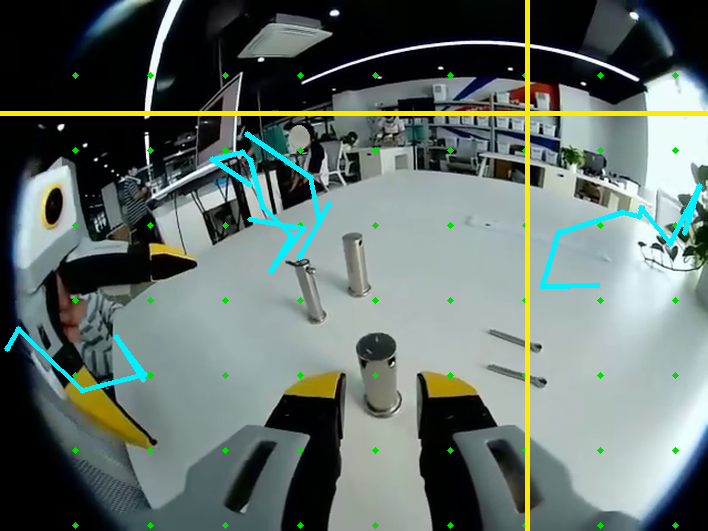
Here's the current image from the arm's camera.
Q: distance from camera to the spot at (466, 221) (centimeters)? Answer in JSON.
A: {"result_cm": 40.9}
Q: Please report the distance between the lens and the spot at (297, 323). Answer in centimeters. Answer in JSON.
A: {"result_cm": 21.8}
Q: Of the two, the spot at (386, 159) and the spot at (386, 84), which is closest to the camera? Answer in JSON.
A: {"result": "spot at (386, 159)"}
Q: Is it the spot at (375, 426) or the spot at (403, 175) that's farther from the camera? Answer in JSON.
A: {"result": "spot at (403, 175)"}
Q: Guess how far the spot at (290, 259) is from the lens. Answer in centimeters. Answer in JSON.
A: {"result_cm": 33.3}
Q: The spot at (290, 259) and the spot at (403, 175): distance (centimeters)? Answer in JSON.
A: {"result_cm": 71.7}
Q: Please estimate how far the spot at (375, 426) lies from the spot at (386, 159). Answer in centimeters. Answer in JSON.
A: {"result_cm": 346.3}
